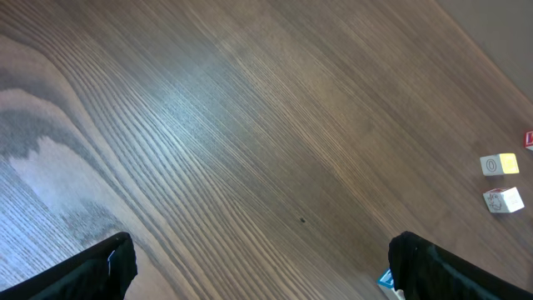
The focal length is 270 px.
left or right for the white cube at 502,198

The white cube at 502,198 is positioned to the gripper's right.

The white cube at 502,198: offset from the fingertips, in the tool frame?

The fingertips will meet the white cube at 502,198 after a gripper-frame move of 33.7 centimeters right, 15.8 centimeters down and 24.3 centimeters forward.

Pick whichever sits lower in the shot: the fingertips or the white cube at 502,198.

The fingertips are lower in the shot.

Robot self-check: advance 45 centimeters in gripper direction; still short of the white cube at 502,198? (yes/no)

no

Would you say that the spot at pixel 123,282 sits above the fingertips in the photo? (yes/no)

No.

